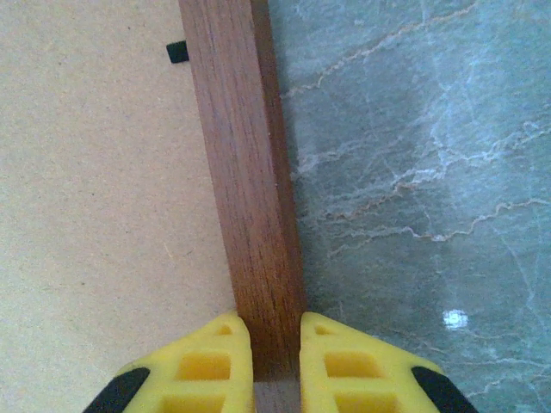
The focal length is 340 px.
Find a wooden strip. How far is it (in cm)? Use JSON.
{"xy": [228, 33], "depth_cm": 6.8}
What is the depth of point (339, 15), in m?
0.075
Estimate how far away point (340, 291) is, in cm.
9.4
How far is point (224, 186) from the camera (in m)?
0.077
